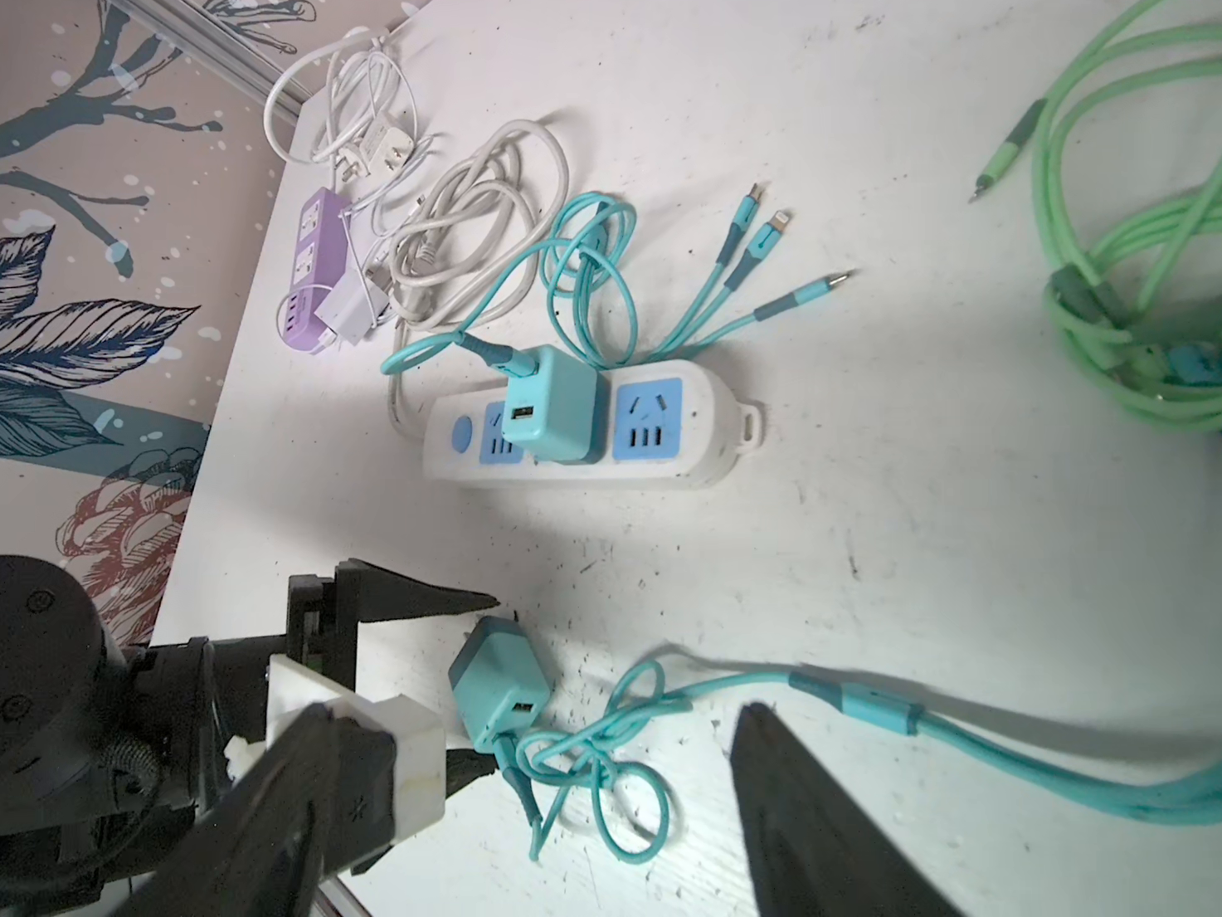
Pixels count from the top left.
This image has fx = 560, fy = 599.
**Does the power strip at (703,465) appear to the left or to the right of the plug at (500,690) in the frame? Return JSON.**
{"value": "right"}

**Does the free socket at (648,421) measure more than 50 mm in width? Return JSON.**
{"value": false}

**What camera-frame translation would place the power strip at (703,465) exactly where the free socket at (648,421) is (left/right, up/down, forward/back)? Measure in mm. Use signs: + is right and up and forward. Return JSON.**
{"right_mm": -20, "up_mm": 17, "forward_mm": 17}

